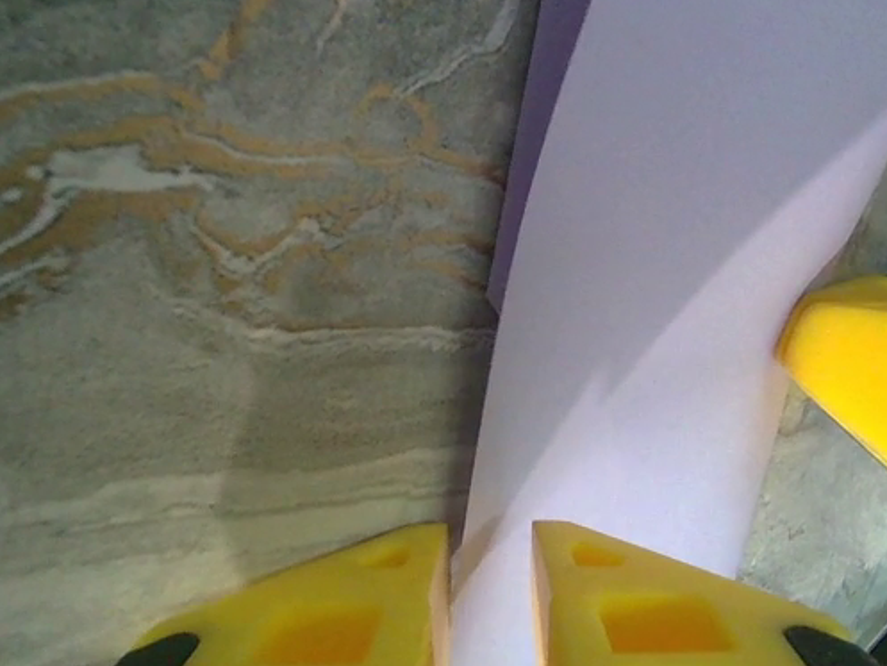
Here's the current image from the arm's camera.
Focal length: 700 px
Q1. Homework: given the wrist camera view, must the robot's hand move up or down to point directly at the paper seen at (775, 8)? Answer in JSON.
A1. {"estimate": "up"}

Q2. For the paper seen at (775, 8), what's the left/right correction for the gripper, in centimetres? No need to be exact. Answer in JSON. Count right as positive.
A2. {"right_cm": 4}

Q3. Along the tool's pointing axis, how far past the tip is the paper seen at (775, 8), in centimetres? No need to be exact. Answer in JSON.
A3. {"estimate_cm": 4}

